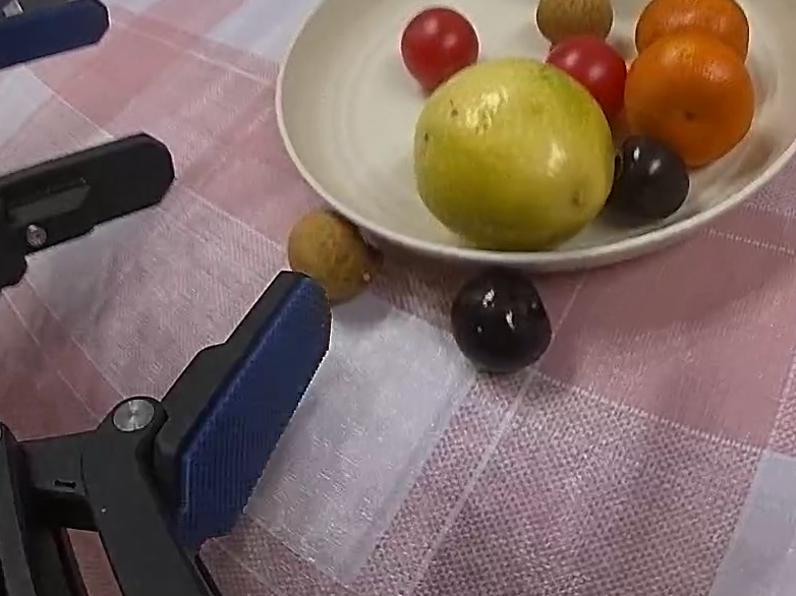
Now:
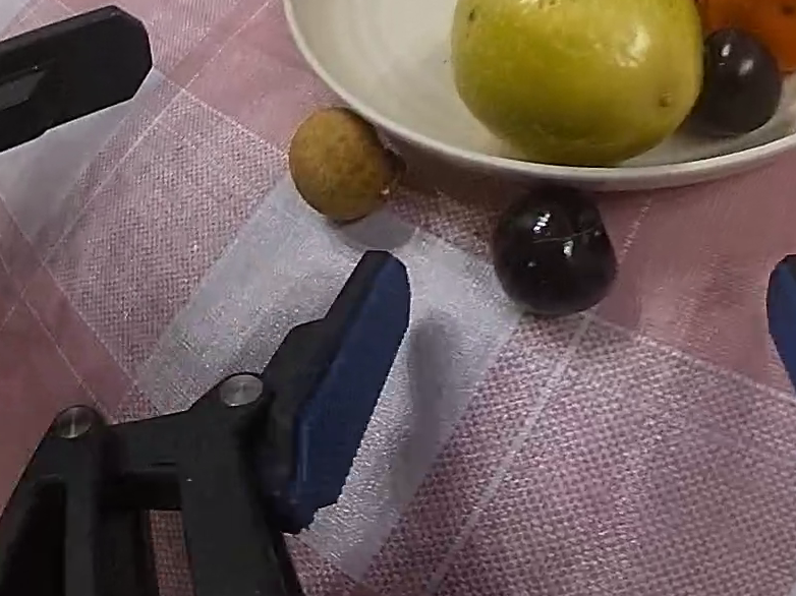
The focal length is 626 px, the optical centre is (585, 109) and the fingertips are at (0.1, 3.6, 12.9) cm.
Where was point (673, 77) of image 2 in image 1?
[584, 182]
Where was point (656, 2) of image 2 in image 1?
[567, 123]
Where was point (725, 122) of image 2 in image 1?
[639, 211]
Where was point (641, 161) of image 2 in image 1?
[568, 246]
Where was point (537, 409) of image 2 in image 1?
[492, 446]
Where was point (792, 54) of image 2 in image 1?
[696, 152]
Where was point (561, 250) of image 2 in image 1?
[504, 319]
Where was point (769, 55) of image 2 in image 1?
[675, 155]
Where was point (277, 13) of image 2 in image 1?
[271, 127]
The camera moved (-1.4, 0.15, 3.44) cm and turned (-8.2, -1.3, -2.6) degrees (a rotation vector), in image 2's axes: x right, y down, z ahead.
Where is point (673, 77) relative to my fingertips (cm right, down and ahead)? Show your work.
In image 1: (584, 182)
Lens distortion: small
Corrected for the turn = (584, 182) rotated by (8.2, 1.3, 2.6) degrees = (597, 92)
Shift in x = 597 - 673 = -76 px
Pixels from centre = 597 - 585 = 12 px
Depth = (focal length * move right - pixels from centre * move ahead) / shift = (626 * (-1.4) - 12 * 3.44) / (-76) = (-876.4 - 41.28) / (-76) = -917.68 / (-76) = 12.1 cm
Right of the camera = (x - centre x) * depth / focal length = (673 - 585) * 12.1 / 626 = 1.7 cm
Down from the camera = (y - centre y) * depth / focal length = (77 - 109) * 12.1 / 626 = -0.6 cm
From the fingertips = (right, down, depth) - fingertips = (1.7, -0.6, 12.1) - (0.1, 3.6, 12.9) = (1.6, -4.2, -0.8) cm
Would the fingertips close on that exact spot? no
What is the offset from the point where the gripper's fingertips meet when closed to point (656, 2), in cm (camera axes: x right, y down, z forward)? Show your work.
In image 1: (567, 123)
Lens distortion: small
Corrected for the turn = (567, 123) rotated by (8.2, 1.3, 2.6) degrees = (583, 33)
Shift in x = 583 - 656 = -73 px
Pixels from centre = 583 - 585 = -2 px
Depth = (focal length * move right - pixels from centre * move ahead) / shift = (626 * (-1.4) - (-2) * 3.44) / (-73) = (-876.4 - (-6.88)) / (-73) = -869.52 / (-73) = 11.9 cm
Right of the camera = (x - centre x) * depth / focal length = (656 - 585) * 11.9 / 626 = 1.3 cm
Down from the camera = (y - centre y) * depth / focal length = (2 - 109) * 11.9 / 626 = -2.0 cm
From the fingertips = (right, down, depth) - fingertips = (1.3, -2.0, 11.9) - (0.1, 3.6, 12.9) = (1.2, -5.6, -1.0) cm
Would the fingertips close on that exact spot? no
